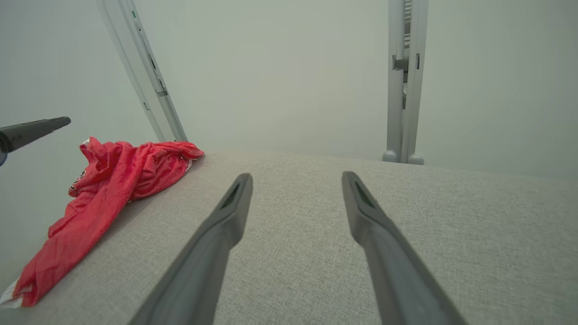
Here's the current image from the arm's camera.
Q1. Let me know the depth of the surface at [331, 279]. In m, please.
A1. 0.197

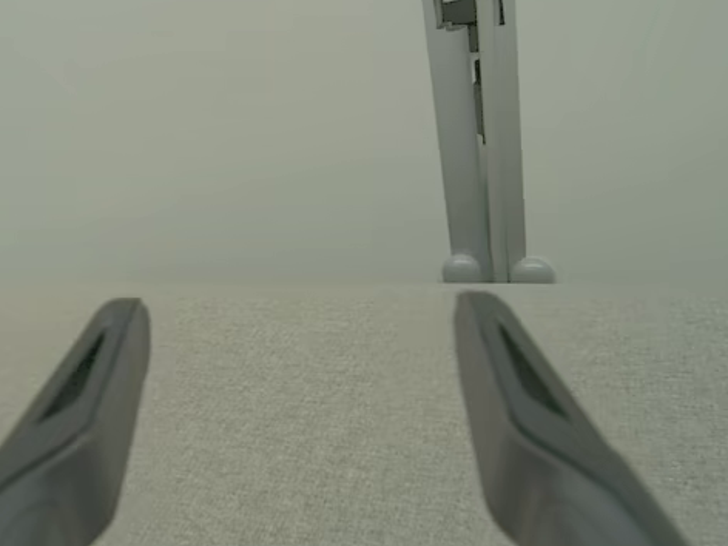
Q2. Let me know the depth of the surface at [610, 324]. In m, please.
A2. 0.408

